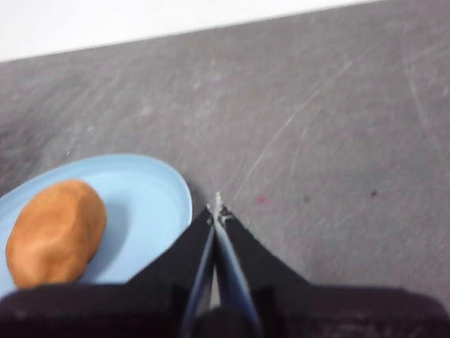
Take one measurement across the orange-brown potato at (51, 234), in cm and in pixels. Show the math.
True span ≈ 5.8 cm
Edge pixels: (17, 217), (92, 255)
Span in pixels = √((92 - 17)² + (255 - 217)²) = 84 px
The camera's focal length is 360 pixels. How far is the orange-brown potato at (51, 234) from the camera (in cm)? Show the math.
Depth = focal length × true span / span in pixels = 360 × 5.8 / 84 = 24.9 cm
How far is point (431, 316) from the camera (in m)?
0.053
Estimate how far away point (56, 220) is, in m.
0.246
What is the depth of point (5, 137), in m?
0.501
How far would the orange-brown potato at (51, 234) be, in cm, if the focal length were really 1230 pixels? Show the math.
Depth = focal length × true span / span in pixels = 1230 × 5.8 / 84 = 84.9 cm
